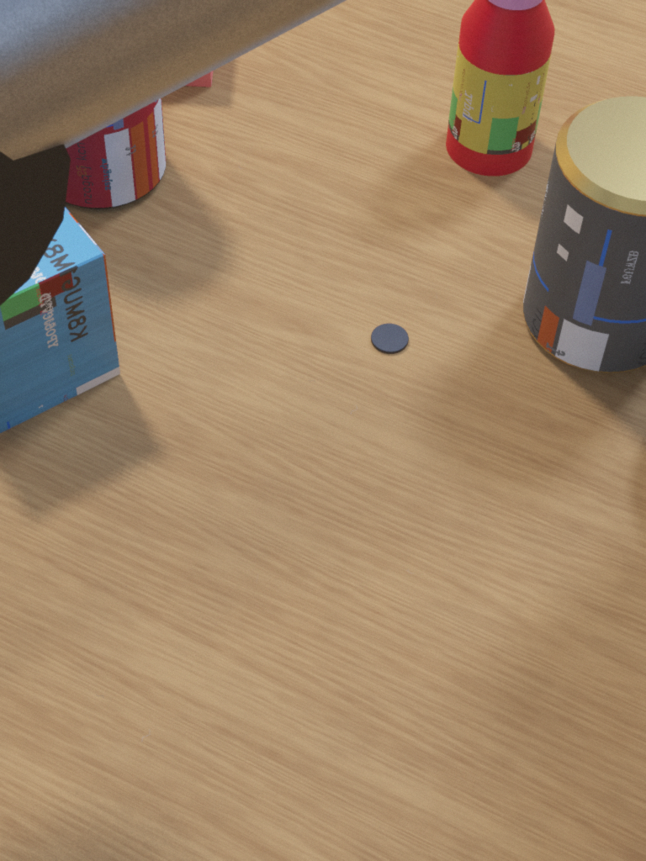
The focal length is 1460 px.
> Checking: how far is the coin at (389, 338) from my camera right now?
around 70 centimeters
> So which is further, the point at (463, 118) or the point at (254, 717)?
the point at (463, 118)
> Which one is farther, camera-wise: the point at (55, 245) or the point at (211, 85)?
the point at (211, 85)
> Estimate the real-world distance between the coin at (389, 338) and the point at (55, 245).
around 17 centimeters
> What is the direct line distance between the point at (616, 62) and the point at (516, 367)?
around 24 centimeters
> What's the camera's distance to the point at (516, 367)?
around 69 centimeters
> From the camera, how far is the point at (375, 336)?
around 70 centimeters
